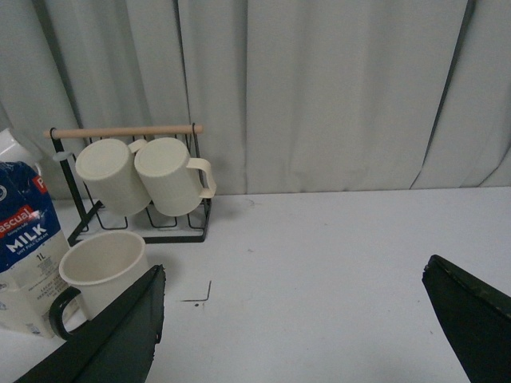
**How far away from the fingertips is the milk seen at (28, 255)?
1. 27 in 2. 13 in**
2. 13 in

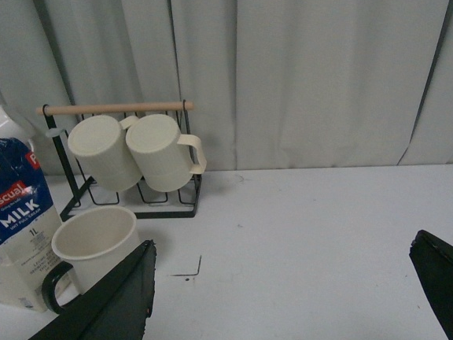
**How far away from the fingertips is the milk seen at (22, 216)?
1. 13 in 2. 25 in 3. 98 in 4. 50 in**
1. 13 in

